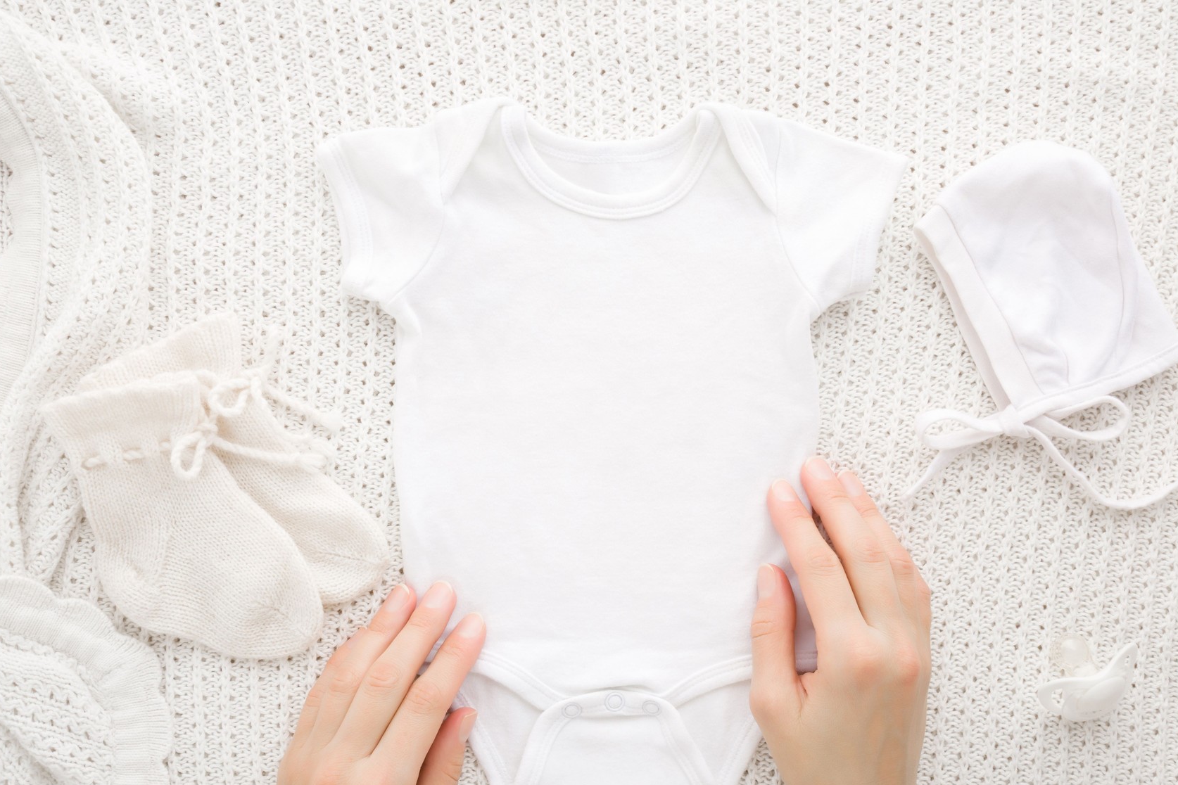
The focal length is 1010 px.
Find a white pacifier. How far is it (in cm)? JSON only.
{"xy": [1087, 681], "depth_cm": 50.5}
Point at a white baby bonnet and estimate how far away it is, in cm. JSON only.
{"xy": [1044, 302], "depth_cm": 50.5}
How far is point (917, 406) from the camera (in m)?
0.523
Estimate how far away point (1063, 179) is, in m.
0.505
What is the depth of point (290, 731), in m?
0.507
